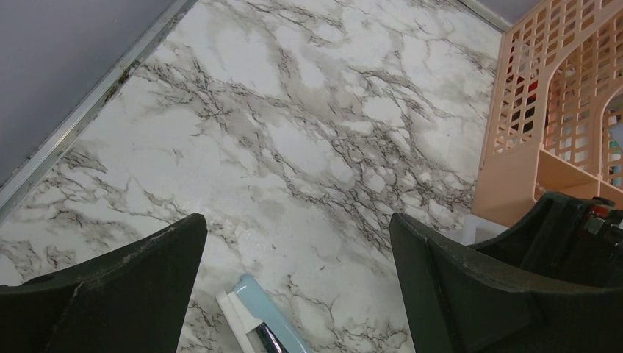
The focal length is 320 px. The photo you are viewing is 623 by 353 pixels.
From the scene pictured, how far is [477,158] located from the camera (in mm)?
425

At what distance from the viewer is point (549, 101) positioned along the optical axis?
0.47 m

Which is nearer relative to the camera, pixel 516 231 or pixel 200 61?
pixel 516 231

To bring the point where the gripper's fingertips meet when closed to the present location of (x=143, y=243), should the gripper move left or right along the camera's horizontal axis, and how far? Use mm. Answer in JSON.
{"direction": "left", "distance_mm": 48}

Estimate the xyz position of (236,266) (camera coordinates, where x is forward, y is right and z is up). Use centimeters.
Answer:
(31.1, -7.7, -8.4)

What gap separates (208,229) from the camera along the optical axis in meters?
0.31

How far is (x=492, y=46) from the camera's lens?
49.2 centimetres

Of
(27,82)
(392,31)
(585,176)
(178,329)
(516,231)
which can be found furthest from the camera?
(392,31)

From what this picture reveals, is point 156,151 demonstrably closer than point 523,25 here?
Yes

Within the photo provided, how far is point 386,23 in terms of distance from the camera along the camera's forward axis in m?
0.45

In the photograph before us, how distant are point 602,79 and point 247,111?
0.46 metres

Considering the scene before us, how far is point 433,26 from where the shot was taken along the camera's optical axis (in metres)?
0.47

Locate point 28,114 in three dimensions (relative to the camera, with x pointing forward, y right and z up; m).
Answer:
(0.293, -0.267, 0.061)

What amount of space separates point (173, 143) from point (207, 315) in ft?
0.57

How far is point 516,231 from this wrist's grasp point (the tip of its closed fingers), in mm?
131

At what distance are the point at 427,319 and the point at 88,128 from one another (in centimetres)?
34.8

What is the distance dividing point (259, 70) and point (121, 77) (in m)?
0.15

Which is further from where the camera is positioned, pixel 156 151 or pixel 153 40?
pixel 153 40

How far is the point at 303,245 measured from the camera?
334 mm

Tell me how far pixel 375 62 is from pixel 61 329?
1.404 feet

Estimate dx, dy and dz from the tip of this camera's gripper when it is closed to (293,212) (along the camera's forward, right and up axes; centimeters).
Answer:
(19.1, -1.5, -1.6)

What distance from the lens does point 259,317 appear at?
27.9 cm

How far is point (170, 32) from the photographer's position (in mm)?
362

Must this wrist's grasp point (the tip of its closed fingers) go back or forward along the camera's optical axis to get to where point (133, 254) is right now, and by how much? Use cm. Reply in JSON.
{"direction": "back", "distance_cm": 5.6}

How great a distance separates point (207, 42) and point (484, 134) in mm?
380

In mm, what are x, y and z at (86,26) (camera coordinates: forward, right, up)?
(306, -222, 149)

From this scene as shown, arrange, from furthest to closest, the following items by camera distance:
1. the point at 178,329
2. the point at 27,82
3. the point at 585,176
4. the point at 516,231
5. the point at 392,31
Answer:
the point at 392,31 > the point at 585,176 > the point at 27,82 > the point at 516,231 > the point at 178,329
